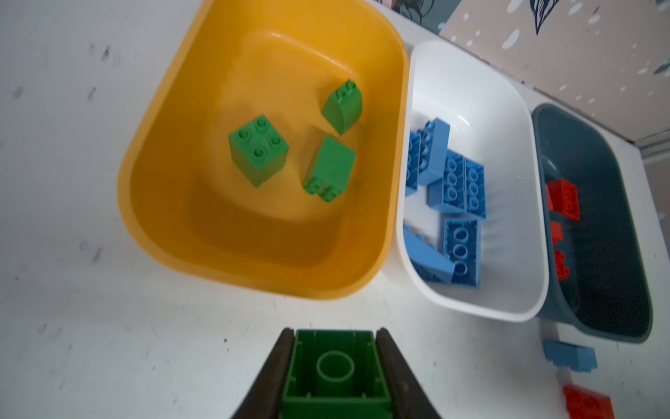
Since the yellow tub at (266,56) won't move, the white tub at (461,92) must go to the left in the image to meet it.
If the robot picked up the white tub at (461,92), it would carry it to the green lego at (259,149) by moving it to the left in the frame.
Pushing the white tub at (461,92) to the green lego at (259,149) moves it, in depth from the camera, closer
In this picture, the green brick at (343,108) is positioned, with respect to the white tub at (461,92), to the left.
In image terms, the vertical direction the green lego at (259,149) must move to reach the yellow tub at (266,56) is up.
